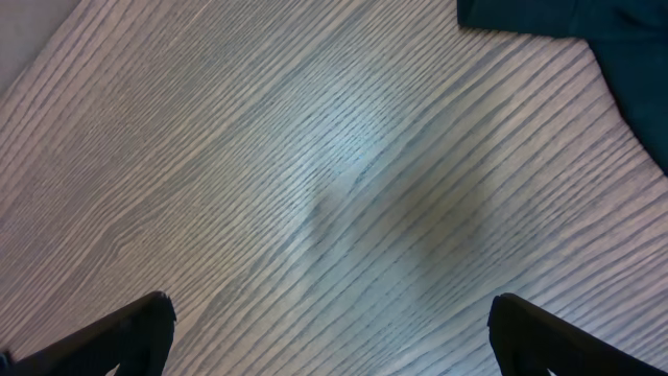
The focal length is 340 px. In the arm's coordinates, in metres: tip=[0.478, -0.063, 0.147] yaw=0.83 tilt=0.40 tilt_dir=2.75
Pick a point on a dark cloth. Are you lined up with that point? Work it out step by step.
Dark cloth: at (622, 25)
Going straight down, the gripper lands at: (361, 223)
Error right in the picture ≈ 0.159 m
Error up in the picture ≈ 0.129 m
Picture right, in the arm's axes = (cos(yaw), sin(yaw)) = (cos(0.83), sin(0.83)) = (0.675, 0.738)
Picture up, in the arm's axes = (-sin(yaw), cos(yaw)) = (-0.738, 0.675)
Move = error right × picture right + error up × picture up = 0.159 × (0.675, 0.738) + 0.129 × (-0.738, 0.675) = (0.012, 0.204) m
New position = tip + move = (0.478, -0.063) + (0.012, 0.204) = (0.490, 0.141) m
Distance to move = √(0.012² + 0.204²) = 0.204 m
Lined up (within 0.02 m)? 0.204 ≥ 0.02, so no
